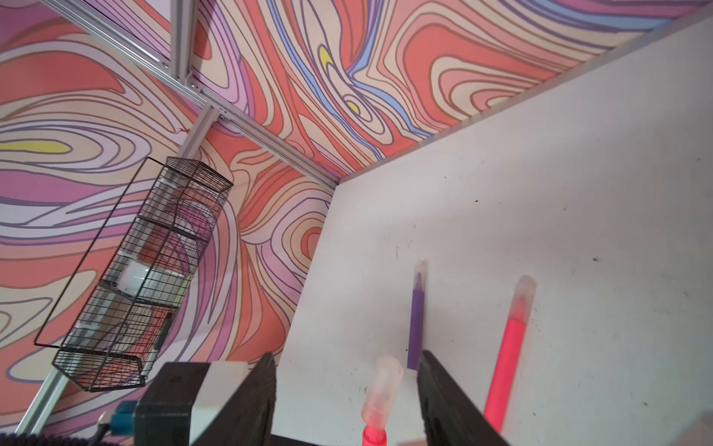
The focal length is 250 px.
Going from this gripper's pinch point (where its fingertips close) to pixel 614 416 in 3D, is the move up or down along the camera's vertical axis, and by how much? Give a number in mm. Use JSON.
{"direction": "down", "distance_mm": 80}

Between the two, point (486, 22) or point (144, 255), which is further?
point (144, 255)

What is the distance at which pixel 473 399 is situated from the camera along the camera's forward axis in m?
0.251

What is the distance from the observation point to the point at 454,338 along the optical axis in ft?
0.951

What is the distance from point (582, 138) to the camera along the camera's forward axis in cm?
27.0

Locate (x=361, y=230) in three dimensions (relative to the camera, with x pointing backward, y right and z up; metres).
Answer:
(-0.542, 0.042, -0.016)

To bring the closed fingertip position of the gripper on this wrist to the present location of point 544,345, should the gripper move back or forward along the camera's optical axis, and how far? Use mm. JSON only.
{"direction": "forward", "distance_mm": 131}

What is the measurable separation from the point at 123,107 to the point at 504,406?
2.606 feet

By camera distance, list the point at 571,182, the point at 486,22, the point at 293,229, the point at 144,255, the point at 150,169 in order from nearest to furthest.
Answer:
1. the point at 571,182
2. the point at 486,22
3. the point at 144,255
4. the point at 150,169
5. the point at 293,229

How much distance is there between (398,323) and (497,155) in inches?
10.35

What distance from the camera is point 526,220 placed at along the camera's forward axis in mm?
281

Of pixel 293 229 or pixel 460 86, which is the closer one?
pixel 460 86

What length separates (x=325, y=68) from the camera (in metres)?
0.467

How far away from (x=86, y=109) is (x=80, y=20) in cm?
16.9

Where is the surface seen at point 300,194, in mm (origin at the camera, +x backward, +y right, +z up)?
(-742, -124, 76)

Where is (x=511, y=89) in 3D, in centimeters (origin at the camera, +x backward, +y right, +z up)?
(-38.0, 25.9, 19.1)

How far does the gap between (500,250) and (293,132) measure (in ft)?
1.800

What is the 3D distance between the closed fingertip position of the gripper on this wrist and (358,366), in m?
0.335

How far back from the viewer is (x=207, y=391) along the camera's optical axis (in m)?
0.125

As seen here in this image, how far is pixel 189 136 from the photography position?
1.878 feet

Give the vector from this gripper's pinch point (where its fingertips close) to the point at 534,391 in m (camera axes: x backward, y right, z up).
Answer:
(-0.123, 0.170, -0.088)

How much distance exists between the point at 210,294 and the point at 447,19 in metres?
0.665

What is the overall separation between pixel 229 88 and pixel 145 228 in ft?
1.140

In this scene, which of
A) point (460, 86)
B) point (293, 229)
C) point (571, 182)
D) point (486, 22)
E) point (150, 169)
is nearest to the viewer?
point (571, 182)

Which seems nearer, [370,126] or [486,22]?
[486,22]

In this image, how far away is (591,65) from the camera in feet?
0.993

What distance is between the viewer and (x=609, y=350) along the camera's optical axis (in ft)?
0.635
